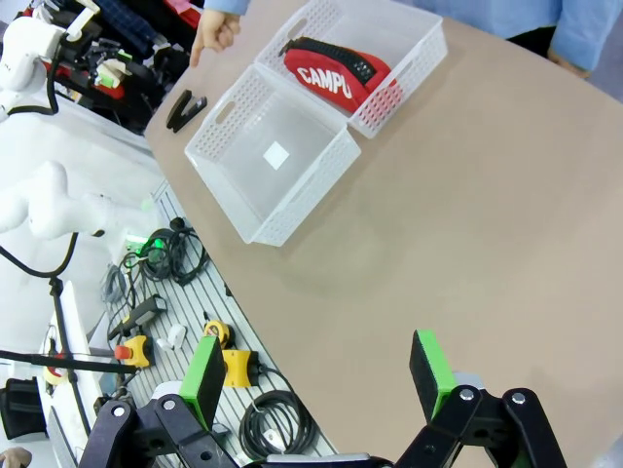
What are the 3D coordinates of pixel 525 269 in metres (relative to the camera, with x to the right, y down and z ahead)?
(0.241, 0.033, 0.351)

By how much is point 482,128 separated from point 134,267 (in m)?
0.948

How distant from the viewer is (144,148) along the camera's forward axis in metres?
2.188

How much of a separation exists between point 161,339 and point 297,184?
1.879 feet

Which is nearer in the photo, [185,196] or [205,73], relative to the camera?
[185,196]

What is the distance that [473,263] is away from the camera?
1.266 ft

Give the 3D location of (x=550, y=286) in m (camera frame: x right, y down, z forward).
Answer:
(0.265, 0.050, 0.330)

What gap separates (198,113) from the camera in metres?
0.792

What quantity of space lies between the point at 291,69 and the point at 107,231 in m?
0.667

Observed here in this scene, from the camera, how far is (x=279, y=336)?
507 millimetres

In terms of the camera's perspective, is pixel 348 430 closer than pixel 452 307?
No

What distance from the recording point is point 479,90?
0.428 metres

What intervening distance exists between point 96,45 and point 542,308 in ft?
3.080

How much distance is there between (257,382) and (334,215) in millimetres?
384

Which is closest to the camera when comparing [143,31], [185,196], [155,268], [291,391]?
[291,391]

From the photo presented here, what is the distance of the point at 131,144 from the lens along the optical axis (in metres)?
2.063

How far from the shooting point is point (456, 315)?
38.3 cm

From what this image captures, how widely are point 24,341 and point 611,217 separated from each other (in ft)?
8.682

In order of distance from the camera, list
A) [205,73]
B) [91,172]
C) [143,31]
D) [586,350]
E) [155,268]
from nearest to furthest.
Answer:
[586,350] → [205,73] → [155,268] → [143,31] → [91,172]

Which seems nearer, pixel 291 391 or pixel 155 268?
pixel 291 391

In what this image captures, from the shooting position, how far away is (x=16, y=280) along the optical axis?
150.2cm

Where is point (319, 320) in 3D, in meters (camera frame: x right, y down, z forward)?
(0.010, 0.109, 0.479)

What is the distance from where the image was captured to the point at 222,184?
60.5 cm
